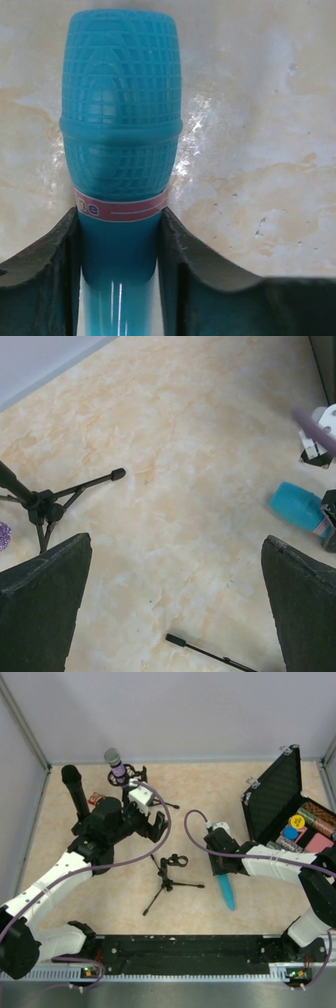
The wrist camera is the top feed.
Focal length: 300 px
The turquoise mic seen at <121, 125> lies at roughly 101 millimeters from the camera.
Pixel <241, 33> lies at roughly 134 millimeters from the camera.
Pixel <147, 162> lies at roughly 110 millimeters from the camera.
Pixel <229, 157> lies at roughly 150 millimeters from the camera.
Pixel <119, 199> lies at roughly 111 millimeters from the camera.
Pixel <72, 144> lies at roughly 107 millimeters from the camera.
